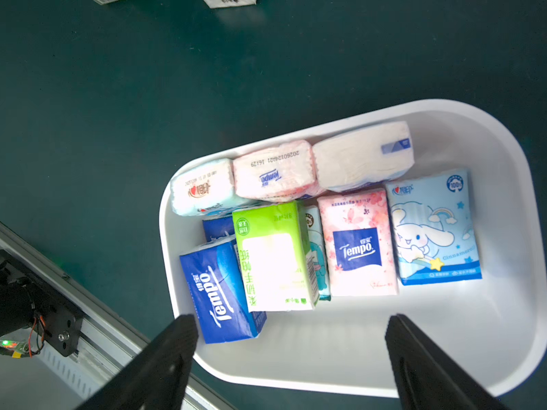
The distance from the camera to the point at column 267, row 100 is 22.7 cm.
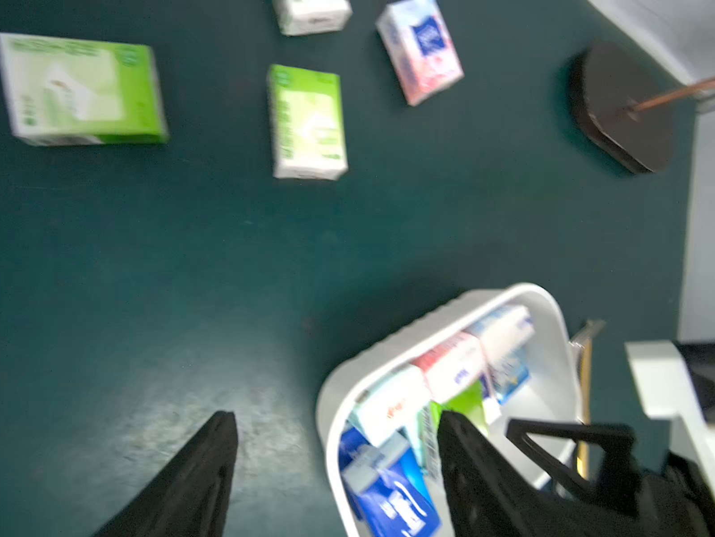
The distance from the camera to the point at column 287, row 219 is 24.2 cm.
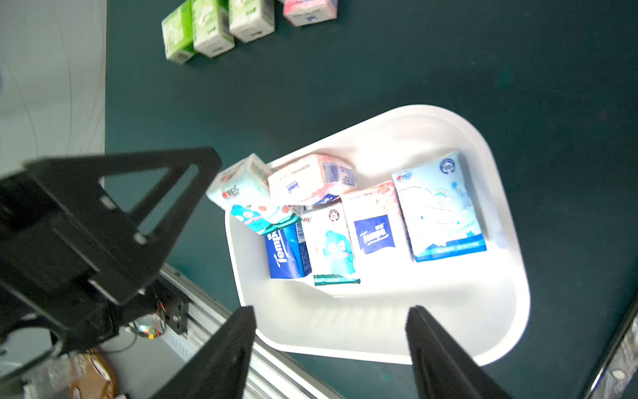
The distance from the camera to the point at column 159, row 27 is 40.8 cm.
